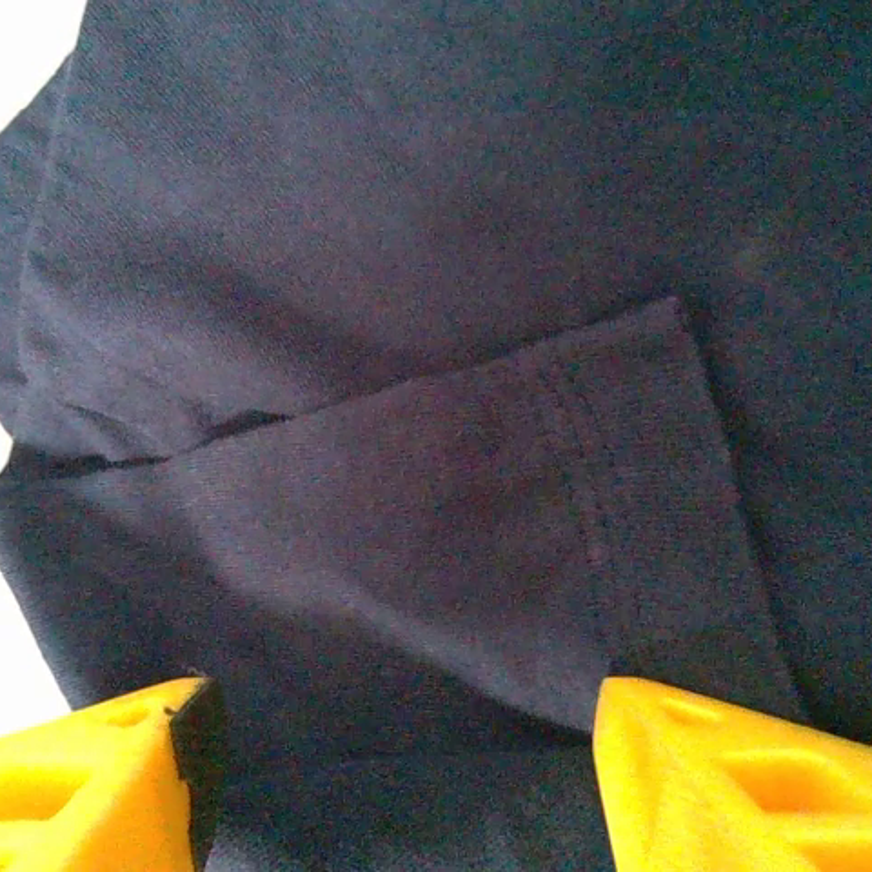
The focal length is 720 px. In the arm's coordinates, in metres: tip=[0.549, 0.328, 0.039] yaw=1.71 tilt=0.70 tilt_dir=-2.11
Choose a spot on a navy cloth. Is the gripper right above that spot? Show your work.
Navy cloth: at (424, 237)
Spot straight below the gripper: (464, 679)
Error right in the image ≈ -0.004 m
Error up in the image ≈ 0.064 m
Image right, in the arm's axes = (cos(yaw), sin(yaw)) = (cos(1.71), sin(1.71)) = (-0.139, 0.990)
Image up, in the arm's axes = (-sin(yaw), cos(yaw)) = (-0.990, -0.139)
Move = error right * image right + error up * image up = -0.004 * (-0.139, 0.990) + 0.064 * (-0.990, -0.139) = (-0.063, -0.013) m
Target = tip + move = (0.549, 0.328) + (-0.063, -0.013) = (0.486, 0.315) m
Length of the move = sqrt((-0.063)^2 + (-0.013)^2) = 0.064 m
Lined up (within 0.02 m)? 0.064 >= 0.02, so no
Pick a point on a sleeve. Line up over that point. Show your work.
Sleeve: at (553, 525)
Spot straight below the gripper: (464, 679)
Error right in the image ≈ 0.014 m
Error up in the image ≈ 0.024 m
Image right, in the arm's axes = (cos(yaw), sin(yaw)) = (cos(1.71), sin(1.71)) = (-0.139, 0.990)
Image up, in the arm's axes = (-sin(yaw), cos(yaw)) = (-0.990, -0.139)
Move = error right * image right + error up * image up = 0.014 * (-0.139, 0.990) + 0.024 * (-0.990, -0.139) = (-0.026, 0.011) m
Target = tip + move = (0.549, 0.328) + (-0.026, 0.011) = (0.523, 0.339) m
Length of the move = sqrt((-0.026)^2 + 0.011^2) = 0.028 m
Lined up before the move (within 0.02 m)? 0.028 >= 0.02, so no
